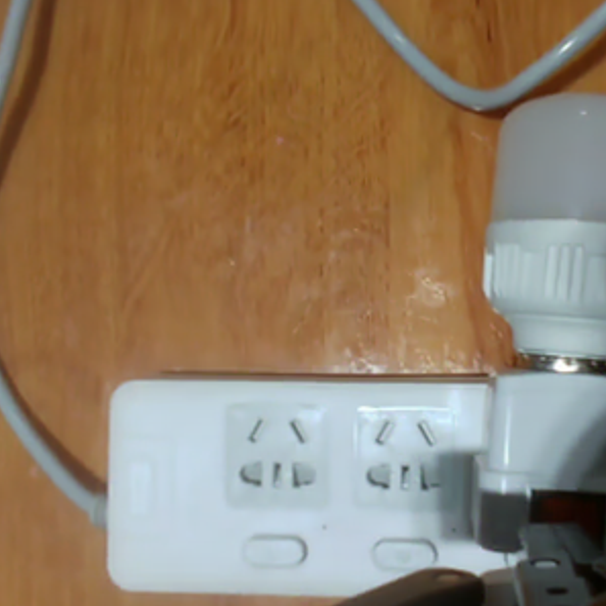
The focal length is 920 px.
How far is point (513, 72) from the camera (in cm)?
32.6
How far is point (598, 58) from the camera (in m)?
0.323
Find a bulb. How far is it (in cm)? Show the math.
Pixel: (578, 233)
Edge pixels: (566, 355), (593, 95)
Span in pixels = √((593 − 566)² + (355 − 95)²) = 261 px
True span ≈ 6.5 cm
Depth = focal length × true span ÷ span in pixels = 920 × 6.5 ÷ 261 = 22.9 cm
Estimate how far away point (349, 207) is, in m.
0.331
